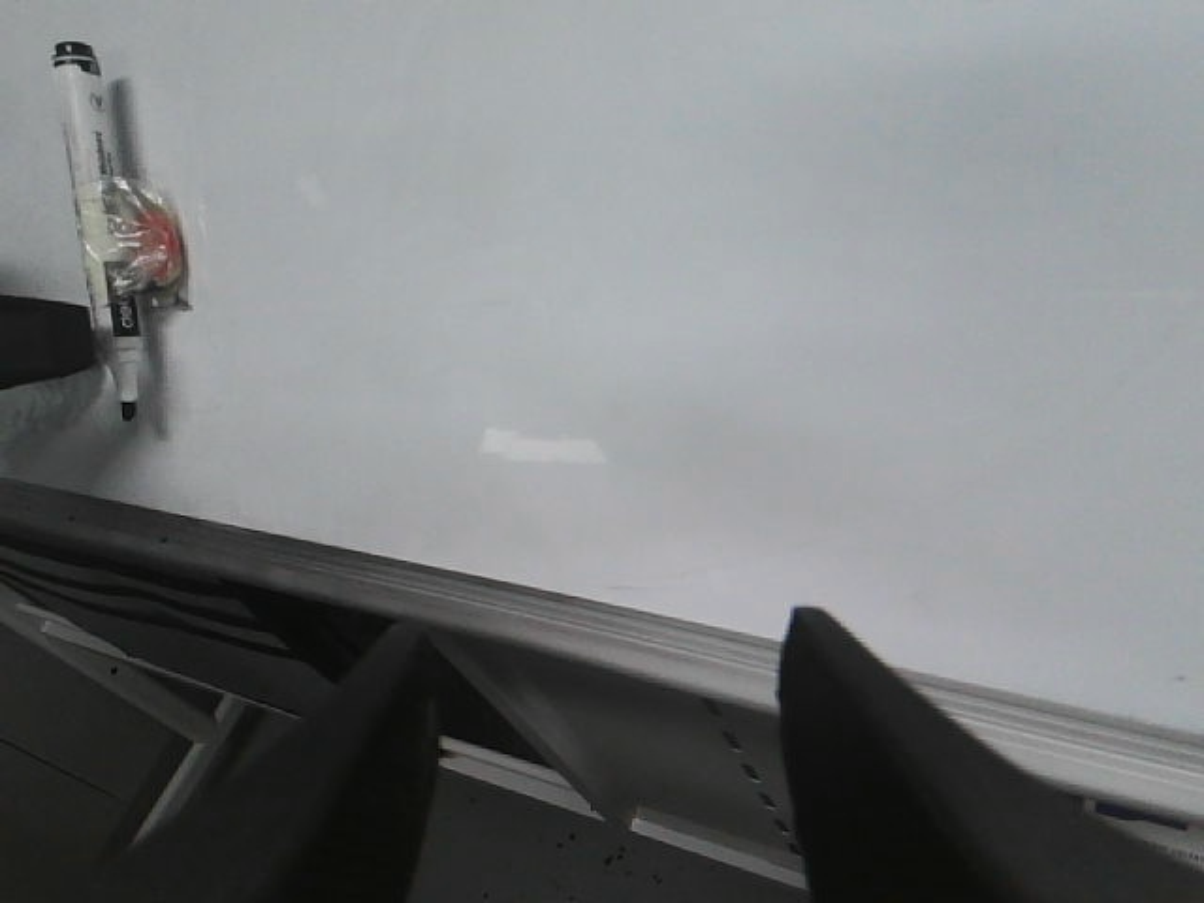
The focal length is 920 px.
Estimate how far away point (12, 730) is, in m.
1.137
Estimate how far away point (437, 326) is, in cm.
30.6
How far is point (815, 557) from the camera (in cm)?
25.4
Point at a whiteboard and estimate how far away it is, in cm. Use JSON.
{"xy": [725, 315], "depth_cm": 25.5}
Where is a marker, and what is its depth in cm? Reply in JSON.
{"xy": [78, 70], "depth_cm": 34.7}
